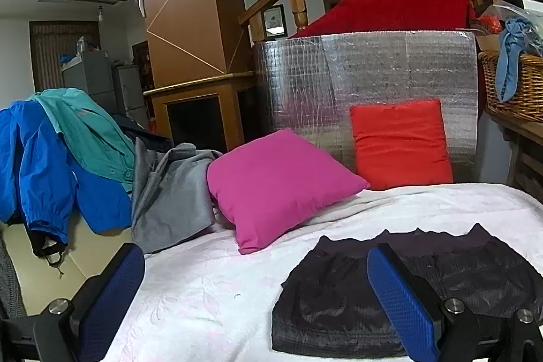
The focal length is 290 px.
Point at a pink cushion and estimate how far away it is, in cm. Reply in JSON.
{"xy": [275, 181], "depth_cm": 81.1}
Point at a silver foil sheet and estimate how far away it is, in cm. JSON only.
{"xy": [312, 79], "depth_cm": 123.5}
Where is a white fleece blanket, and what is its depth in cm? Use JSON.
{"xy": [192, 361], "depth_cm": 40.6}
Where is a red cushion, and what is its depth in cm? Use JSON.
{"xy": [400, 141], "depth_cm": 103.8}
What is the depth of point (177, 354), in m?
0.423
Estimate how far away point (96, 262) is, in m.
0.644
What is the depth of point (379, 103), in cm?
116.3
